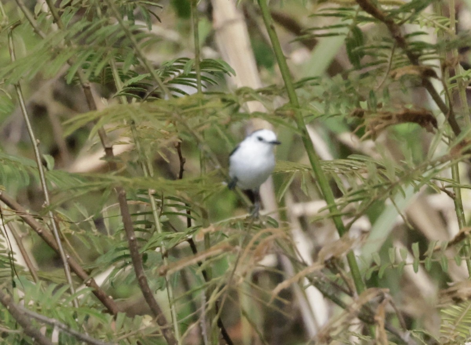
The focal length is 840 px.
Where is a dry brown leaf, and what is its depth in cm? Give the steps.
Position in the image: (392, 120)
Edge pixels: (351, 115), (435, 118)
Size in the image = √((435 - 351)² + (118 - 115)²) = 84 px
Actual size ≈ 7.8 cm
Depth = focal length · actual size / size in the image = 840 · 7.8 / 84 = 78.0 cm
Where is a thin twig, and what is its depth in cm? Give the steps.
Position in the image: (42, 172)
Edge pixels: (8, 31), (75, 306)
Size in the image = √((75 - 8)² + (306 - 31)²) = 283 px
Actual size ≈ 30.6 cm
Depth = focal length · actual size / size in the image = 840 · 30.6 / 283 = 90.8 cm
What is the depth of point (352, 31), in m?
0.817
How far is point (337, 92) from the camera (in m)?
0.799
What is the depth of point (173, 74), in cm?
95.8
